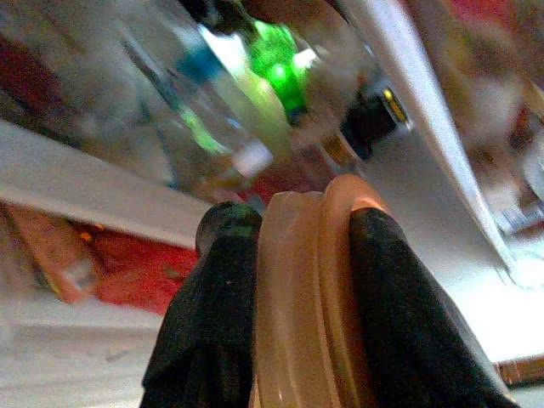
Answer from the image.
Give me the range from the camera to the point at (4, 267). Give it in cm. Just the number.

26.2

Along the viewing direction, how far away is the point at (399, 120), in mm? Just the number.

524

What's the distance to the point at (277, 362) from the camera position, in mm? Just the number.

66

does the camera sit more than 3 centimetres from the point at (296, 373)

yep

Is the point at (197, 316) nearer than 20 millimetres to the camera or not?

nope

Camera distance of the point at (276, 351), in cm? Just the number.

6.7

